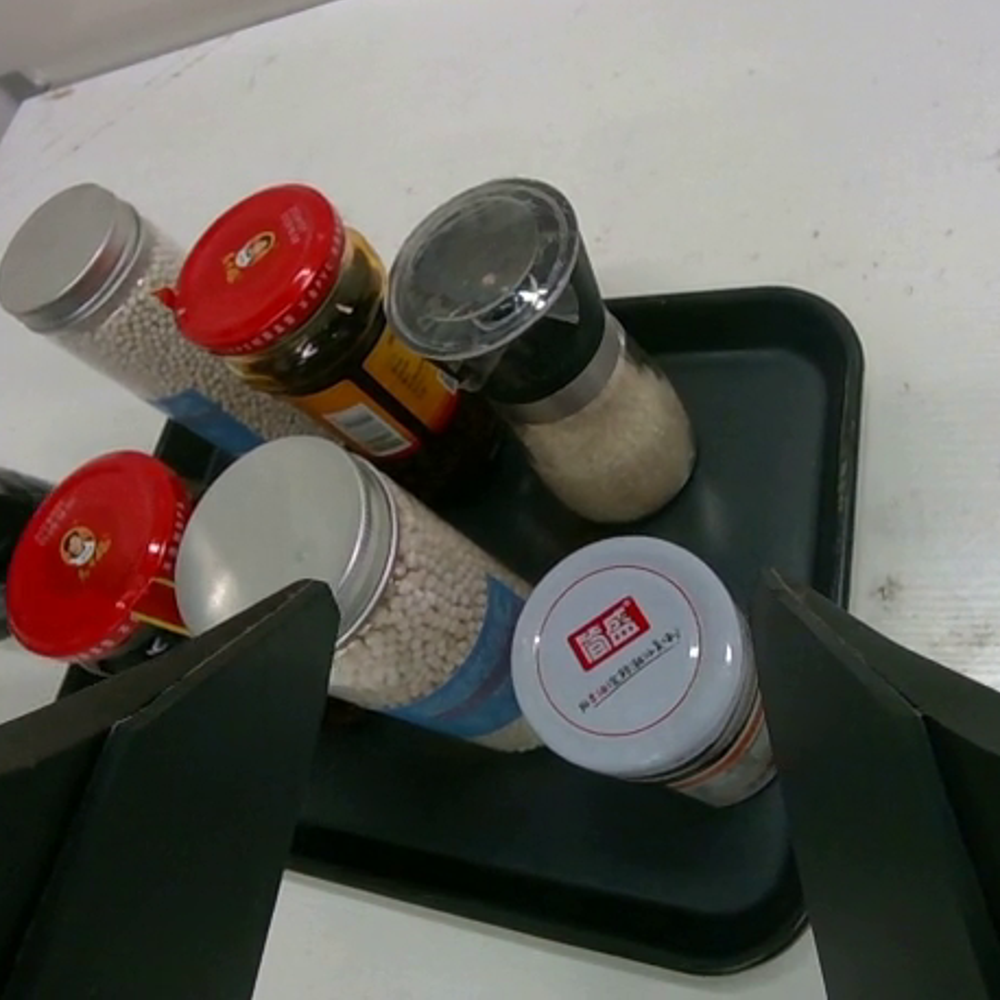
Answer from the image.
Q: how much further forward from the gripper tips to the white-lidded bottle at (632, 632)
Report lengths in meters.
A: About 0.031 m.
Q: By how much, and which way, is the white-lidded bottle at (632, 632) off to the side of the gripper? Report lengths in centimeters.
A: About 2.1 cm to the right, I think.
